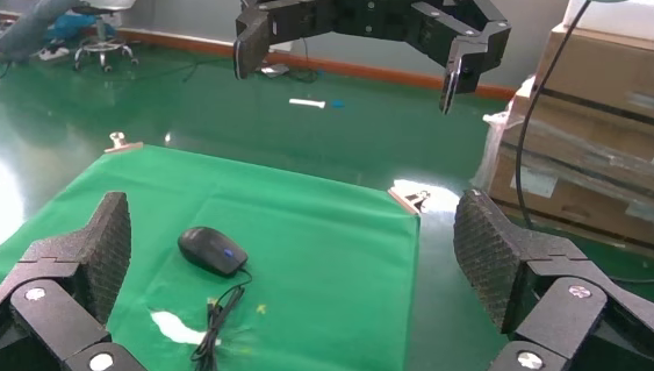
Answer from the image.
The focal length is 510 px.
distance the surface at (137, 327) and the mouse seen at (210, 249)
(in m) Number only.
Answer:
0.14
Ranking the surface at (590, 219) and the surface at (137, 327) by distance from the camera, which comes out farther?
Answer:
surface at (590, 219)
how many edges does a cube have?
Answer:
twelve
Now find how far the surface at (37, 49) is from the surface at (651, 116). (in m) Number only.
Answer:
3.54
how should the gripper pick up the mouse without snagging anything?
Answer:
grip its body by the sides, keep the cable clear
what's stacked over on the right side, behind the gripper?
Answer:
cardboard boxes
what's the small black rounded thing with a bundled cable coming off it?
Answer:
a wired computer mouse
